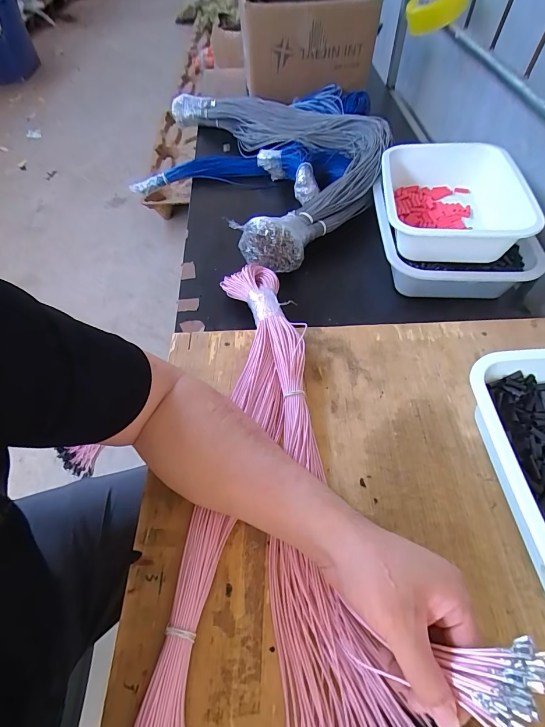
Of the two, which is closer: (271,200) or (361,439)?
(361,439)

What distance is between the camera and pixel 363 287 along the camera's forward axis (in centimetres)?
72.2

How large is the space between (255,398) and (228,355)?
8.5cm

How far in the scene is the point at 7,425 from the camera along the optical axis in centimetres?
29.3

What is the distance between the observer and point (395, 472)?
0.390 metres

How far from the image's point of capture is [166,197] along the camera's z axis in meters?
1.657

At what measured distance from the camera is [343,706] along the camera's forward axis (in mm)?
277

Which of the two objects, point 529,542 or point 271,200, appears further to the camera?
point 271,200

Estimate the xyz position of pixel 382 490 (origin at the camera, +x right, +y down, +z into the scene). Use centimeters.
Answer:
(12.1, 14.0, 38.0)

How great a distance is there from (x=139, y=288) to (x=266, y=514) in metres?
1.524

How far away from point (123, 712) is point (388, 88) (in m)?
1.623

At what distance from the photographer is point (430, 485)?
38.1cm

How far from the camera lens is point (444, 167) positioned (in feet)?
2.297

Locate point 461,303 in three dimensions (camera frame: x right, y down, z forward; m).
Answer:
(0.331, -0.104, 0.606)

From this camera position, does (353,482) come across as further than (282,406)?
No

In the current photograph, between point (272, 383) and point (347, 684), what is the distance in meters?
0.292

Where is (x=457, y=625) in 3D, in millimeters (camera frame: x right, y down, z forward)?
(130, 184, 243)

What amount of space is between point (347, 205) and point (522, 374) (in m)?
0.443

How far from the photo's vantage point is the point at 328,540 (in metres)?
0.274

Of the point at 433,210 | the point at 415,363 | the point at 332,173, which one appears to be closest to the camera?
the point at 415,363

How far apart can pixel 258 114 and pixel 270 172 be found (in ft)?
0.624

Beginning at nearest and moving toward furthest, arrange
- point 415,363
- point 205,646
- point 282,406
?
point 205,646 < point 282,406 < point 415,363

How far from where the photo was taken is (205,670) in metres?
0.302
